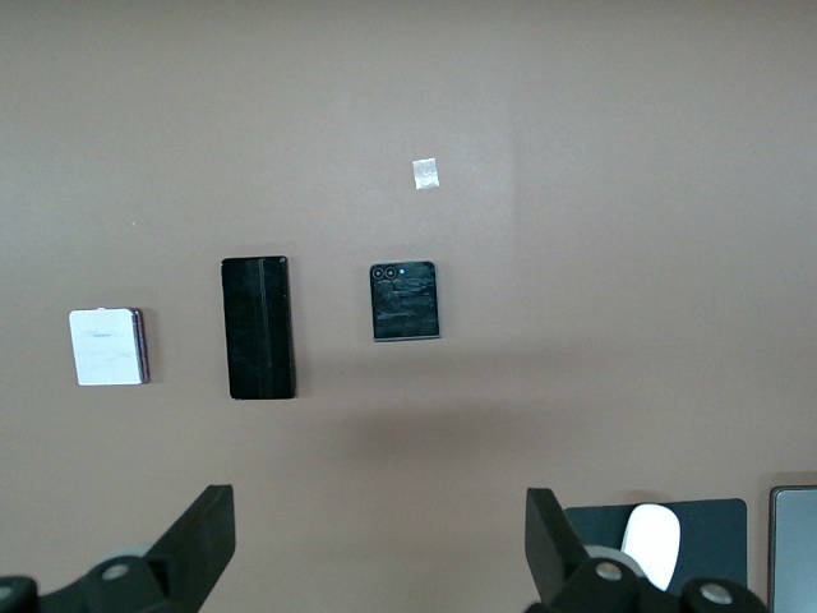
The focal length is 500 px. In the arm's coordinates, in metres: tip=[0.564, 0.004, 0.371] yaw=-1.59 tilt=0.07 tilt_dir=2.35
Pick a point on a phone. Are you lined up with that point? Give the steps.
Phone: pixel (253, 281)
Where the gripper would land: (420, 321)
Error right in the image ≈ -0.180 m
Error up in the image ≈ 0.047 m
Image right, in the arm's axes = (cos(yaw), sin(yaw)) = (cos(-1.59), sin(-1.59)) = (-0.019, -1.000)
Image up, in the arm's axes = (-sin(yaw), cos(yaw)) = (1.000, -0.019)
Move = error right * image right + error up * image up = -0.180 * (-0.019, -1.000) + 0.047 * (1.000, -0.019) = (0.050, 0.179) m
Target = tip + move = (0.564, 0.004) + (0.050, 0.179) = (0.614, 0.183) m
Length of the move = sqrt(0.050^2 + 0.179^2) = 0.186 m
Lined up (within 0.02 m)? 0.186 >= 0.02, so no
